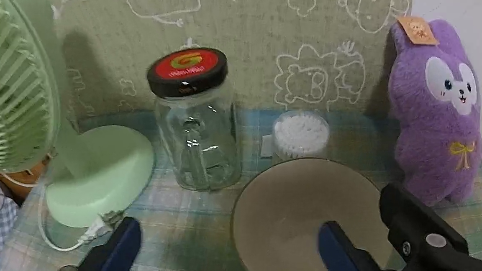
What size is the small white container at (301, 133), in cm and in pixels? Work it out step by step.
Physical size: about 5.6 cm
Edge pixels: (272, 136), (329, 132)
Size in the image = sqrt((329 - 272)^2 + (136 - 132)^2) = 57 px
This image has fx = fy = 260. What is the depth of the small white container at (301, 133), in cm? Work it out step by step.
Depth = focal length * physical size / size in the image = 260 * 5.6 / 57 = 25.5 cm
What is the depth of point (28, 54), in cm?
11.0
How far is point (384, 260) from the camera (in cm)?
14.5
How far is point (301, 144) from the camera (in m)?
0.228
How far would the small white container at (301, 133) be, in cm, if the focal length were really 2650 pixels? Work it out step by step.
Depth = focal length * physical size / size in the image = 2650 * 5.6 / 57 = 260.4 cm
